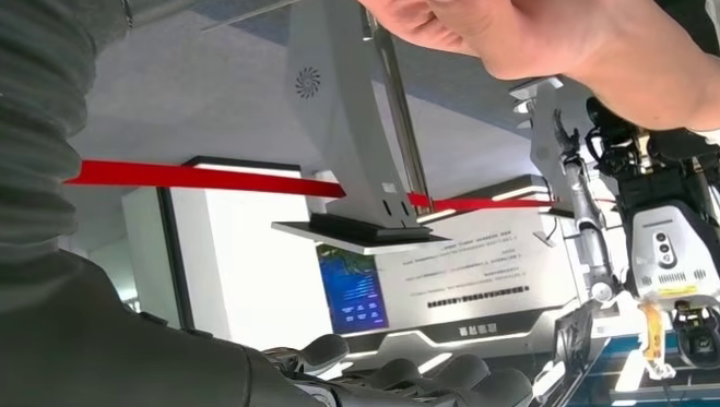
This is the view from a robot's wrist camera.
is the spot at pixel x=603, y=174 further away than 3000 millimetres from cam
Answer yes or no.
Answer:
No.
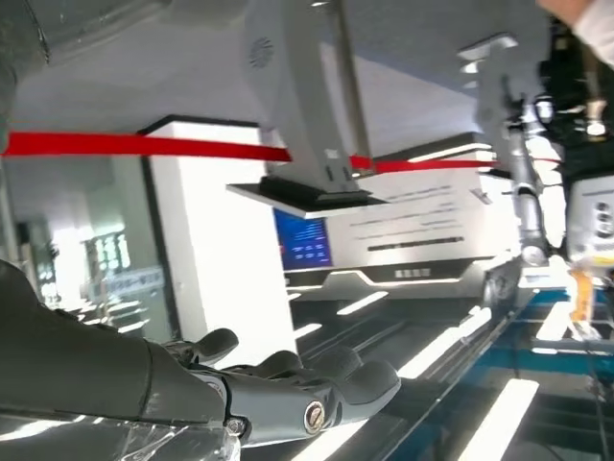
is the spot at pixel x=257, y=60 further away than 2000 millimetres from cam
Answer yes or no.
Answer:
No.
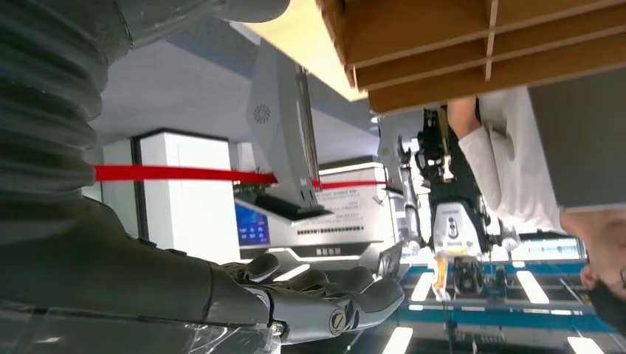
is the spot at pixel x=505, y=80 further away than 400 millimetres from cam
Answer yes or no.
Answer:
No.
